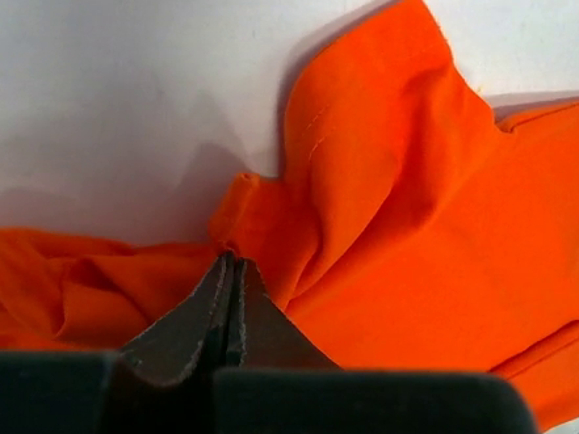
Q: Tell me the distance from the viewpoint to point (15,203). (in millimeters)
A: Roughly 141 mm
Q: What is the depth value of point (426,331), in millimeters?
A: Roughly 292 mm
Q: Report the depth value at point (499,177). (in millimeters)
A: Roughly 272 mm
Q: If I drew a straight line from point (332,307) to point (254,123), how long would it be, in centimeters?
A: Roughly 10.0 cm
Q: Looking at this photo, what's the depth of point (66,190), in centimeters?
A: Roughly 14.8 cm
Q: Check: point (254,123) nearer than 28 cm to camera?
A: Yes
